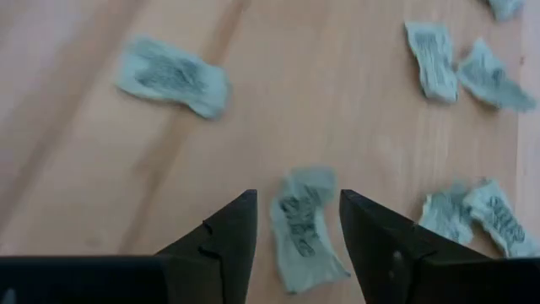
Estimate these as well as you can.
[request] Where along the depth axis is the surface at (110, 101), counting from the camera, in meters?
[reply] about 0.126 m
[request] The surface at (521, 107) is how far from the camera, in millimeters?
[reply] about 163 mm
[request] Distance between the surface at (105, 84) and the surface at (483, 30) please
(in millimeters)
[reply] about 242 mm
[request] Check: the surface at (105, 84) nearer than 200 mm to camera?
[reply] yes
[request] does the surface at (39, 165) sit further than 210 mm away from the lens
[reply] no
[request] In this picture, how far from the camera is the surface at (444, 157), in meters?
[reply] about 0.155 m
